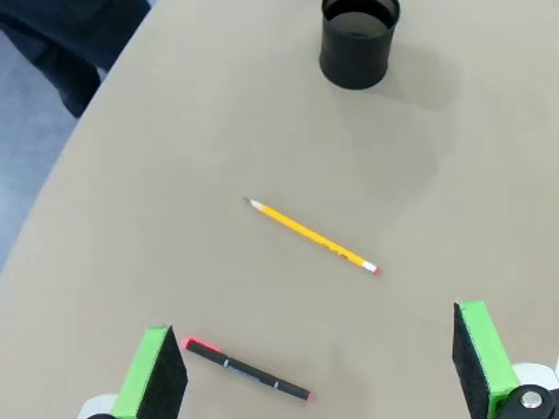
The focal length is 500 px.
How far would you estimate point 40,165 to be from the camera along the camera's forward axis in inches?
63.40

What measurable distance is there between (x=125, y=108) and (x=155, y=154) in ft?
0.25

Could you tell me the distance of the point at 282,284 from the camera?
1.646 feet

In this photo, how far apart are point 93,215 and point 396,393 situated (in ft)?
1.22

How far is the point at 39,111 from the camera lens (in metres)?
1.68

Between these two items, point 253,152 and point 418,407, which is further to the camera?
point 253,152

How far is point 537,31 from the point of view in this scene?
581 mm

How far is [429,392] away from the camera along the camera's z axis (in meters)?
0.46

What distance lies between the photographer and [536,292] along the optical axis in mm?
480

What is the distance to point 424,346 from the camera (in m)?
0.47

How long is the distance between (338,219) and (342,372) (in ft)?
0.52

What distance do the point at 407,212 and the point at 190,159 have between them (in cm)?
24.3

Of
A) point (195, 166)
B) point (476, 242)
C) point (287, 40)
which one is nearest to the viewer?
point (476, 242)

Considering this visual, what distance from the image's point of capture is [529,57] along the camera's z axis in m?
0.57

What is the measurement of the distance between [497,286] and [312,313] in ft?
0.64

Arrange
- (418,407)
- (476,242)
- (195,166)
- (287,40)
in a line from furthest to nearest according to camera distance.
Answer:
(287,40) → (195,166) → (476,242) → (418,407)

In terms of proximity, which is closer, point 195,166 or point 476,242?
point 476,242

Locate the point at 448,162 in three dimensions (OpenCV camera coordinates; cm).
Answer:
(18.7, -5.1, 53.2)

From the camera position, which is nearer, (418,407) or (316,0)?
(418,407)

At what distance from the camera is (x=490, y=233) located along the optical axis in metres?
0.50

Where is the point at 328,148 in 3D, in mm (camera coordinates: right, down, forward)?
(54, -66, 545)

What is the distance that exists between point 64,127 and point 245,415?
147.1 cm

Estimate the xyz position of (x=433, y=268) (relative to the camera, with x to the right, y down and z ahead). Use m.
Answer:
(0.158, 0.062, 0.497)
